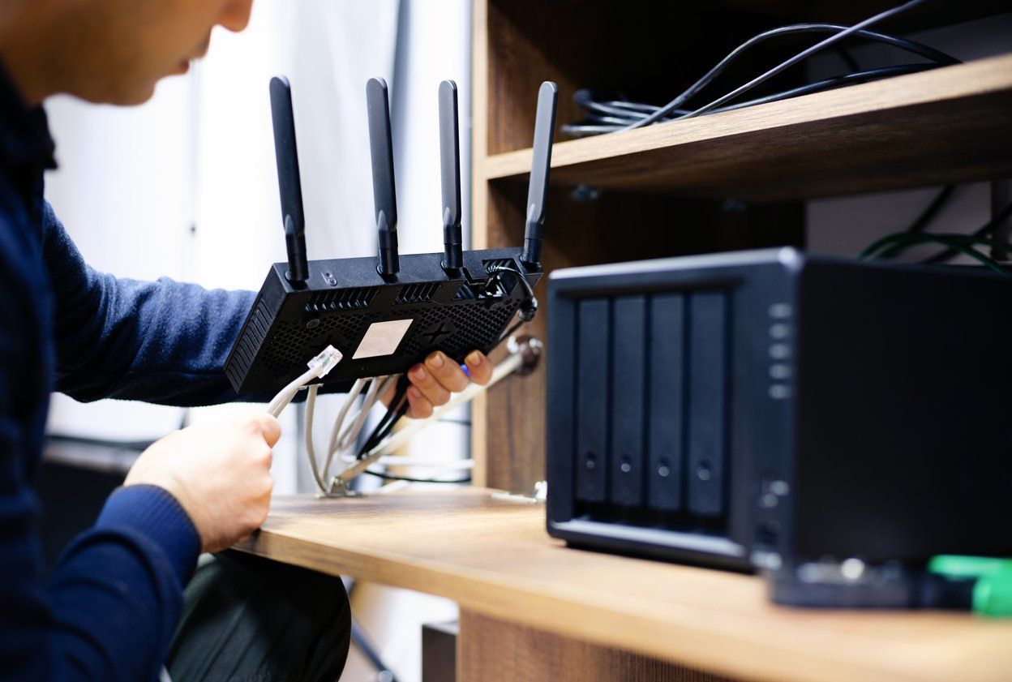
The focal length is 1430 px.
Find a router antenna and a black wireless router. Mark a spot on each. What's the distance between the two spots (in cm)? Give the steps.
Router antenna: at (289, 179), depth ≈ 107.5 cm
Black wireless router: at (388, 285), depth ≈ 113.9 cm
Gap in the image plane ≈ 10.4 cm
Depth gap = 113.9 - 107.5 = 6.4 cm
Total distance = √(gap in the image plane² + depth gap²) = √(10.4² + 6.4²) = 12.2 cm
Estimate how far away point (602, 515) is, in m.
1.015
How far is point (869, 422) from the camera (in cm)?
91.2
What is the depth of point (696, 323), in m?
0.953
